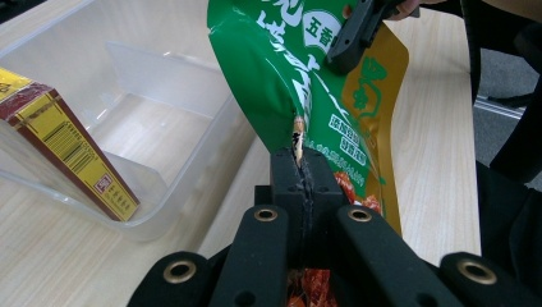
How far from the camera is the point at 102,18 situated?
25.4cm

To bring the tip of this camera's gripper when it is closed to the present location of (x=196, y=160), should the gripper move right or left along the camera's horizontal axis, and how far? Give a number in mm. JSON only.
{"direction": "left", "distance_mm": 65}

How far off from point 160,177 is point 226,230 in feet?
0.23

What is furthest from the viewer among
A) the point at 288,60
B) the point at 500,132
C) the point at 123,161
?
the point at 500,132

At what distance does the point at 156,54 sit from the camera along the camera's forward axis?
245mm

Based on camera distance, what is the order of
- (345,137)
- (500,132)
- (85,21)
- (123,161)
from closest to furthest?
(345,137), (123,161), (85,21), (500,132)

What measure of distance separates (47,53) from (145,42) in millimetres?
111

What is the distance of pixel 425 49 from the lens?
382 mm

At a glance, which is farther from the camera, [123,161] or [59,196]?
[123,161]

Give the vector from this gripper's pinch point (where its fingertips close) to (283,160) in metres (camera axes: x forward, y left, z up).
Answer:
(-0.013, 0.005, 0.005)

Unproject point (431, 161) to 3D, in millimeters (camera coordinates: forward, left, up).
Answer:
(269, -156, -8)

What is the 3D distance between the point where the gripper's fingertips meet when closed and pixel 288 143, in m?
0.03

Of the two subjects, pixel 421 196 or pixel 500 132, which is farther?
pixel 500 132

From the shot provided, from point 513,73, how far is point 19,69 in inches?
75.18

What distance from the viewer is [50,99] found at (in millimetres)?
127

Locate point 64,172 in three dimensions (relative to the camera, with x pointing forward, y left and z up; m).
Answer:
(0.148, 0.111, -0.010)

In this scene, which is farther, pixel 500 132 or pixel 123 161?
pixel 500 132

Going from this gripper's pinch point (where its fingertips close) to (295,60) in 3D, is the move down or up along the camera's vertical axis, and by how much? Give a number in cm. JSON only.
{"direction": "up", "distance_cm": 5.4}

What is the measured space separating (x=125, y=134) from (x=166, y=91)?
58 millimetres

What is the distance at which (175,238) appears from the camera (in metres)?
0.21

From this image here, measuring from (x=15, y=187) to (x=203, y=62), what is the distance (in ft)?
0.73

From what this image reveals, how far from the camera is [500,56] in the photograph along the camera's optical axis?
58.95 inches

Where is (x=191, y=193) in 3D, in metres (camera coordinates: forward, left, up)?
(0.236, 0.068, -0.034)

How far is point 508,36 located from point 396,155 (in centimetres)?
139.8

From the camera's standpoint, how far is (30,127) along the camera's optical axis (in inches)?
4.87

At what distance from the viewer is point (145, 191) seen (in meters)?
0.20

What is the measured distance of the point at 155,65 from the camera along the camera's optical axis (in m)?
0.26
